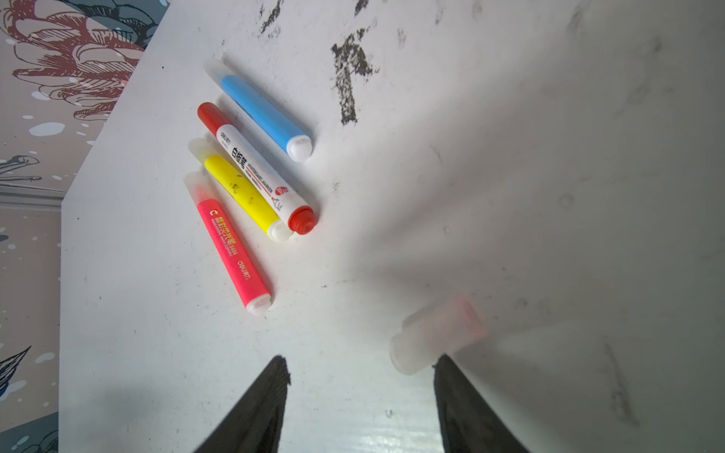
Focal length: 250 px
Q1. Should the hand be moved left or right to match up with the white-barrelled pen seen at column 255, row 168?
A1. left

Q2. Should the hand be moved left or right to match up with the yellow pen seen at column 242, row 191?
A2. left

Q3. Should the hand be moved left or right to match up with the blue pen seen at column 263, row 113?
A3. left

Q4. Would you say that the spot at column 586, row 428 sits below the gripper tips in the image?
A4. yes

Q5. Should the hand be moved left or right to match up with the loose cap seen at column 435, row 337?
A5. right

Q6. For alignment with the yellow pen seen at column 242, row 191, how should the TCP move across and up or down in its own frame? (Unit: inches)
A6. left: 2.9, then up: 1.2

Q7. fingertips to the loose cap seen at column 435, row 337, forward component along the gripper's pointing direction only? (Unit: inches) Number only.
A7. 0.5

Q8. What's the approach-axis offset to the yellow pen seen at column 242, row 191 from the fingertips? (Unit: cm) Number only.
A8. 9.4

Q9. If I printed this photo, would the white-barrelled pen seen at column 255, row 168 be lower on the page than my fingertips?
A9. no

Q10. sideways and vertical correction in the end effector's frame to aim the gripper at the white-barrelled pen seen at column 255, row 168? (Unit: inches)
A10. left: 2.4, then up: 1.8

